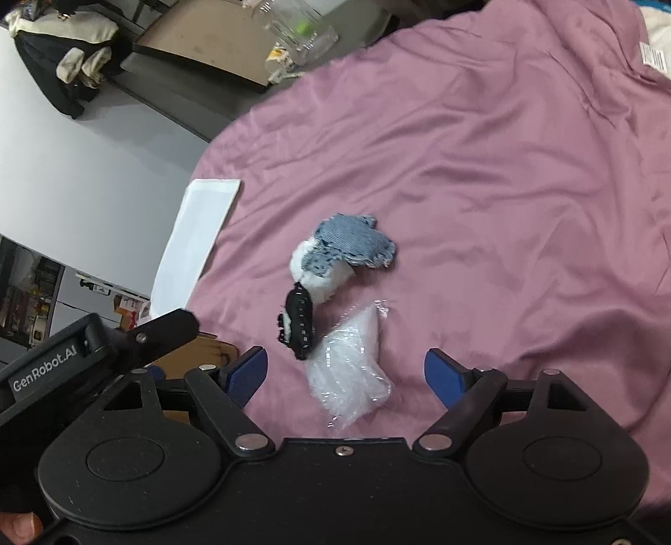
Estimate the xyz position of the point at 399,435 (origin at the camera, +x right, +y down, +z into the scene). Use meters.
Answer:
(0.034, 0.100, 0.176)

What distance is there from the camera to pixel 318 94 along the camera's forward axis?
14.95 inches

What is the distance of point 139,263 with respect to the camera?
132.3 centimetres

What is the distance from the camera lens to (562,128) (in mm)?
170

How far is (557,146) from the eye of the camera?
171 millimetres

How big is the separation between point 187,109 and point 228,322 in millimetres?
1489

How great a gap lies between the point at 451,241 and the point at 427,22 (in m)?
0.30

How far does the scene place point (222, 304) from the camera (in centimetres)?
36.1

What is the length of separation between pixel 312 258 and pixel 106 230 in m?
1.49

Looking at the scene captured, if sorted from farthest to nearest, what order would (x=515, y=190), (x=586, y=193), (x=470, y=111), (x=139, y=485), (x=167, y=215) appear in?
(x=167, y=215)
(x=470, y=111)
(x=515, y=190)
(x=586, y=193)
(x=139, y=485)

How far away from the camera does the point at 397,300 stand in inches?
8.42

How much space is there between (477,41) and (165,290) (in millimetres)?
626

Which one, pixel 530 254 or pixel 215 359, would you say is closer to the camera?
pixel 530 254

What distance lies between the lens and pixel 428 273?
0.21 metres

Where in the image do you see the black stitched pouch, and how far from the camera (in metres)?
(299, 325), 0.211 metres

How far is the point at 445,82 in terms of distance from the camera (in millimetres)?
246

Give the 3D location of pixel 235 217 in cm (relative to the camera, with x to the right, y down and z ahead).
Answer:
(-15.7, -8.4, 42.5)

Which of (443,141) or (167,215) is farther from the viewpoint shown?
(167,215)
